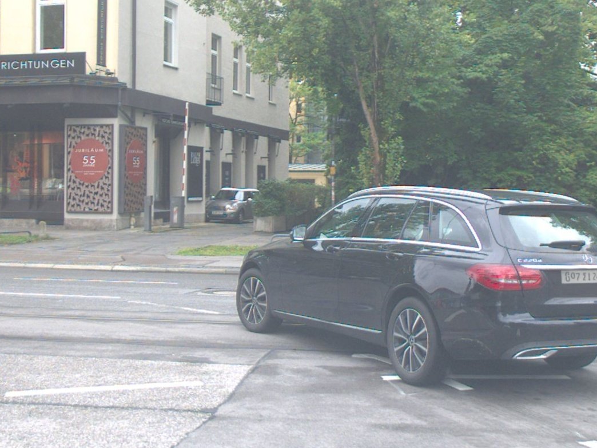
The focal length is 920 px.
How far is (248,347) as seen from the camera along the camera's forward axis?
8.74 m

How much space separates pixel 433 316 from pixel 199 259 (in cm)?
1369

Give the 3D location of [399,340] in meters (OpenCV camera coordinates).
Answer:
(0.81, 0.89, 7.49)

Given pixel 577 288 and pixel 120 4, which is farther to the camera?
pixel 120 4

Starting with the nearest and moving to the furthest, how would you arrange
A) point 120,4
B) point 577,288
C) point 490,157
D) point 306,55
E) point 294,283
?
point 577,288
point 294,283
point 306,55
point 490,157
point 120,4

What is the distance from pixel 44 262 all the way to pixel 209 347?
11827 mm

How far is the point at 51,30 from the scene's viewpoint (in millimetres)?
37831

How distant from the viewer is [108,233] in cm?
2905

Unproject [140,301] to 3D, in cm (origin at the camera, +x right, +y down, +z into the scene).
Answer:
(-207, 98, 1217)

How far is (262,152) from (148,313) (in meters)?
36.0

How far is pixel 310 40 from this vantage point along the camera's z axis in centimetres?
2083

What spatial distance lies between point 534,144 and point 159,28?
14.1 meters

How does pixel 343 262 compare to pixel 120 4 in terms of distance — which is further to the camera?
pixel 120 4

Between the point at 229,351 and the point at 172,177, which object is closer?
the point at 229,351

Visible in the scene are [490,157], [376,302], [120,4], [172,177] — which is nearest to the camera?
[376,302]

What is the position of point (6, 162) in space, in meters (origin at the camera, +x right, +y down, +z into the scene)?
(-12.45, -2.49, 39.06)

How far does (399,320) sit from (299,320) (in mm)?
1835

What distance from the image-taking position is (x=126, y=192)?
29996 mm

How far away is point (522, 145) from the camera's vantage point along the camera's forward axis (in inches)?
1093

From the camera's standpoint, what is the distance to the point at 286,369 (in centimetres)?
778

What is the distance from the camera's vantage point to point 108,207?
98.8ft

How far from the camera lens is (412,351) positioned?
7.48 meters

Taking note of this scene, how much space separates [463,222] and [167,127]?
90.4 feet
